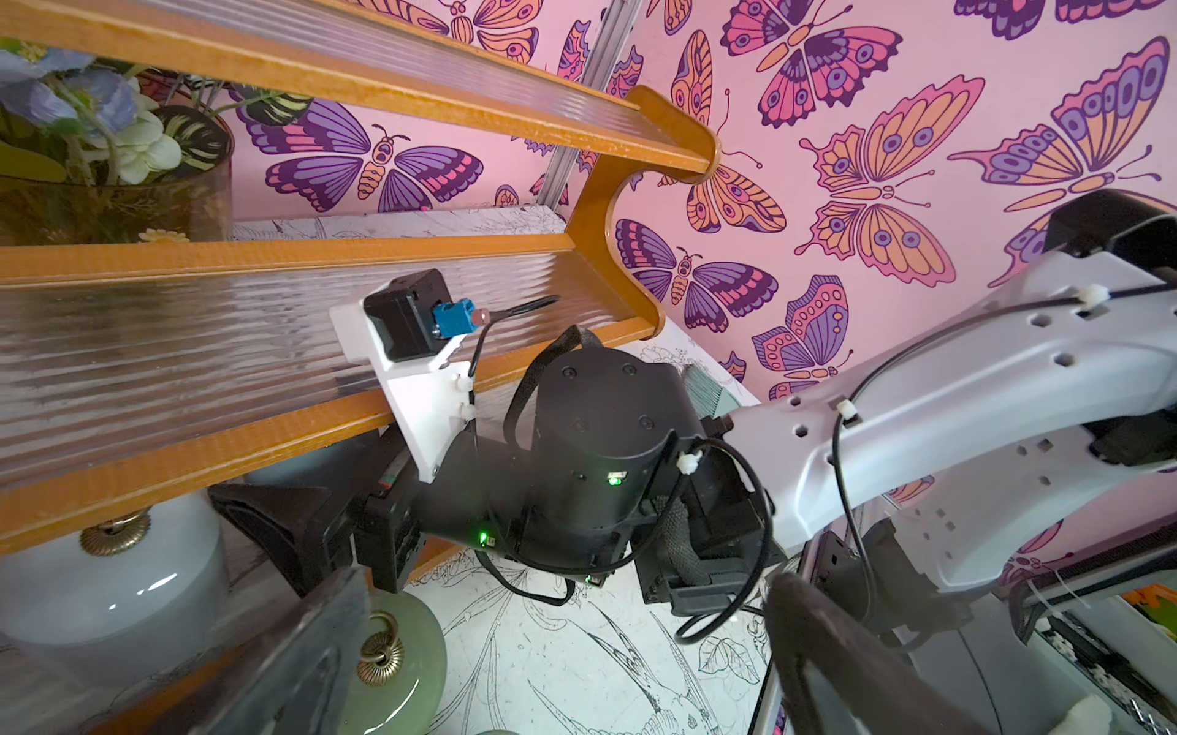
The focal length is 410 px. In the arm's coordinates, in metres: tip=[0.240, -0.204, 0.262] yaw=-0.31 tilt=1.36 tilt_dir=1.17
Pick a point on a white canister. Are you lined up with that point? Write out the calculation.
White canister: pixel (115, 586)
Spot straight below the gripper: (464, 707)
Error right in the image: about -0.147 m
Error up in the image: about 0.037 m
Image right, in the arm's axes = (cos(yaw), sin(yaw)) = (cos(-0.31), sin(-0.31)) = (0.952, -0.305)
Image up, in the arm's axes = (-sin(yaw), cos(yaw)) = (0.305, 0.952)
Move = error right * image right + error up * image up = -0.147 * (0.952, -0.305) + 0.037 * (0.305, 0.952) = (-0.129, 0.080) m
Target = tip + move = (0.240, -0.204) + (-0.129, 0.080) = (0.111, -0.124) m
Distance to move = sqrt((-0.129)^2 + 0.080^2) = 0.152 m
Lined up (within 0.02 m)? 0.152 >= 0.02, so no
